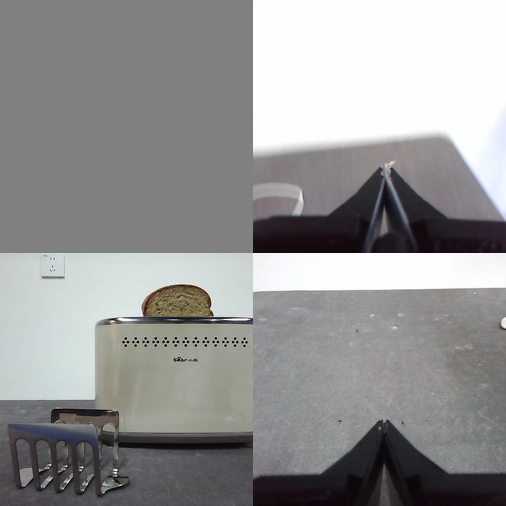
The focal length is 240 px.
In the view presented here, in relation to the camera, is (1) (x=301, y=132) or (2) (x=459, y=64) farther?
(1) (x=301, y=132)

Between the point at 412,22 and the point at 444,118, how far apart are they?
1.179 feet

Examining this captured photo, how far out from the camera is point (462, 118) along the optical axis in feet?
2.852

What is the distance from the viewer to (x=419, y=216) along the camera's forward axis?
8.0 centimetres

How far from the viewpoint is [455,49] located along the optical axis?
28.25 inches

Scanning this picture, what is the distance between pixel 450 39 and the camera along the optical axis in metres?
0.698

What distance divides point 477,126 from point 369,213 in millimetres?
900

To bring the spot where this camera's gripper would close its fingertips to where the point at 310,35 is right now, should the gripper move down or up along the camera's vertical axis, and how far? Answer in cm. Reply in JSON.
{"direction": "up", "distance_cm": 27.1}

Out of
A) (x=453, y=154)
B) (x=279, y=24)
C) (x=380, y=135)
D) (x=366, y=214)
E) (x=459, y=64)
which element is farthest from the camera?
(x=380, y=135)

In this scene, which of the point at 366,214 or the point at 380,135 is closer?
the point at 366,214

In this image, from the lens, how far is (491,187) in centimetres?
110.5

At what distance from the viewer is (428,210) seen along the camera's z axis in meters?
0.085

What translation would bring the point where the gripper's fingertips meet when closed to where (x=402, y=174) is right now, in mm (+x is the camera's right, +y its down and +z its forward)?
(68, 126, 611)

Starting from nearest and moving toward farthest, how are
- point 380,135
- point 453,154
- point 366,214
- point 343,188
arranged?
point 366,214
point 343,188
point 453,154
point 380,135

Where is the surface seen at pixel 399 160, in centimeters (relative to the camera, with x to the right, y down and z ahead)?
(6.9, 11.5, 79.8)

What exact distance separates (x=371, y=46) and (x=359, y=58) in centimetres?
4.9

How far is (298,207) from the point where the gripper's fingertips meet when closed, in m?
0.590

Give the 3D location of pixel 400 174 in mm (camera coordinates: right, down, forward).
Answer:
(66, 152, 745)

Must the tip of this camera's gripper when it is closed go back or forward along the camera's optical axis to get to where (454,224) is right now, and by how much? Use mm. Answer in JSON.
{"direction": "back", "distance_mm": 76}

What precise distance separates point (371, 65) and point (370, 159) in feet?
1.016

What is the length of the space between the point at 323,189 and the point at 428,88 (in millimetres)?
456

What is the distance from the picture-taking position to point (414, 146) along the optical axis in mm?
856

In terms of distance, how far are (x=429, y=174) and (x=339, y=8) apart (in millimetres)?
541

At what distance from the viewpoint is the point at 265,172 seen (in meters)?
0.757

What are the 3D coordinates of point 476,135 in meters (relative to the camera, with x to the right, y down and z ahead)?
(0.381, 0.034, 0.923)

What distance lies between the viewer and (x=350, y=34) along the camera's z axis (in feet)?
2.160
